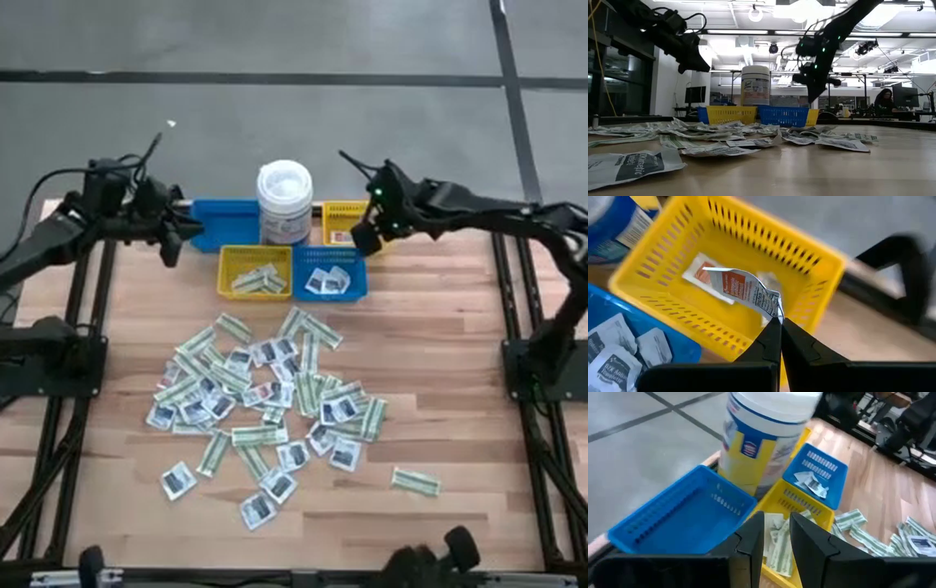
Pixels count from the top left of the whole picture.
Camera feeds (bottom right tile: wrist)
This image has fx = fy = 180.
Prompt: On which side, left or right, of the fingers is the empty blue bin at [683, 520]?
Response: Should be left.

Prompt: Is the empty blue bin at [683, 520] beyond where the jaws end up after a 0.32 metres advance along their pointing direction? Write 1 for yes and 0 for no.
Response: 0

